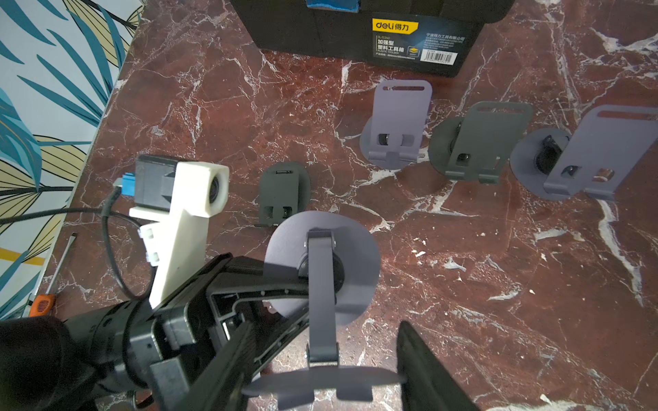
> How far across, left or right, is the grey phone stand located at (471, 143) from the jaws? Reply in plain English.
The left/right displacement of the grey phone stand located at (471, 143) relative to the tool tip is 6.3 inches to the right.
> Looking down the gripper's axis, how far ahead of the tips is the grey phone stand located at (471, 143)? Reply in plain English.
The along-axis distance from the fingertips to the grey phone stand located at (471, 143) works out to 7.5 inches.
> how much up/down does the arm need to go, in the gripper frame, to face the grey phone stand located at (471, 143) straight on
Reply in plain English.
The up/down move of the end effector in its own frame that lines it up with the grey phone stand located at (471, 143) is 1.1 inches up.
